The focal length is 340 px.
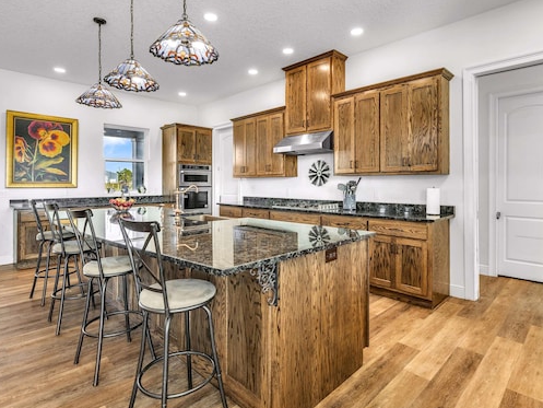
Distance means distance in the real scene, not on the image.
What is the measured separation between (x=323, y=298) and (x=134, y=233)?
1.41 meters

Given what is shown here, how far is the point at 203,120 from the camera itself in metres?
7.44

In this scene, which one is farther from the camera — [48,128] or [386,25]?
[48,128]

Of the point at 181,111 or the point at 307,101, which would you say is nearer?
the point at 307,101

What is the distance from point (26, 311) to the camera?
3.39 m

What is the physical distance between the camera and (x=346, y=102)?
426 cm

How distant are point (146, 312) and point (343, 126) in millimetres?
3359

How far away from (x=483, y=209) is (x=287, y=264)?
155 inches

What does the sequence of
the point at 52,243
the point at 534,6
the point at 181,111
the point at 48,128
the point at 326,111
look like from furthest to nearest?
the point at 181,111, the point at 48,128, the point at 326,111, the point at 52,243, the point at 534,6

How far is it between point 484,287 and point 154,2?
473cm

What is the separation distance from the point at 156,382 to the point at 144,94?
5.83 metres

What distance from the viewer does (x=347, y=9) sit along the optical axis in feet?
11.1

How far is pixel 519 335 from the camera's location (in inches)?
106

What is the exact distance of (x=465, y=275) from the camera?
3577 mm

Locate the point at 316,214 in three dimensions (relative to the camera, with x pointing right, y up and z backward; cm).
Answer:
(56, -14, -420)

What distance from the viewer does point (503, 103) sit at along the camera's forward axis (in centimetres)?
428

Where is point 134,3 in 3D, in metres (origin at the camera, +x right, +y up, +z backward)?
(-1.31, 1.93, -3.32)

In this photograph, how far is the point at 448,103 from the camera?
3638 millimetres

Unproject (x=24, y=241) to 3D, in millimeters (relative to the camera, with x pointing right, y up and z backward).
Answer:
(-3606, -545, -5090)

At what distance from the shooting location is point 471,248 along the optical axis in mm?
3550

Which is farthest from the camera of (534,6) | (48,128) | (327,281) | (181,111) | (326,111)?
(181,111)

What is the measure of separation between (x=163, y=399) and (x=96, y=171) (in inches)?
217
